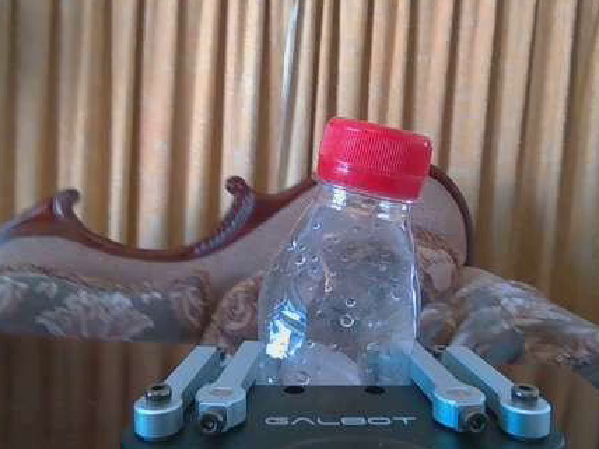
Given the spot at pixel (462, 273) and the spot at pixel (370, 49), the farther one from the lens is the spot at pixel (370, 49).
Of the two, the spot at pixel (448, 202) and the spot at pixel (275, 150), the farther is the spot at pixel (275, 150).
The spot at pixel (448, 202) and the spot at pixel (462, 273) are one foot apart.
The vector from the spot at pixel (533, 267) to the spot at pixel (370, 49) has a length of four feet.
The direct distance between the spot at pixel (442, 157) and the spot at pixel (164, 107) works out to four feet.
